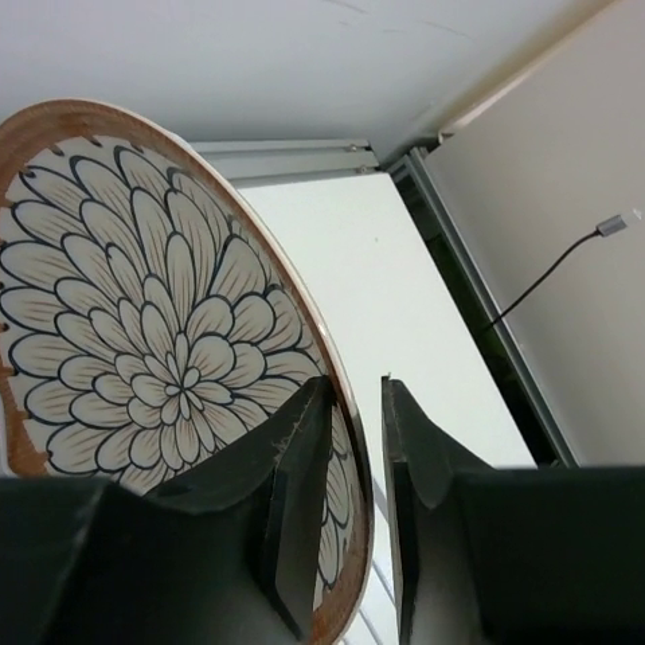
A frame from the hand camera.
From the fingertips, the distance to the petal-patterned plate seen at (140, 321) comes to 10.2 cm.
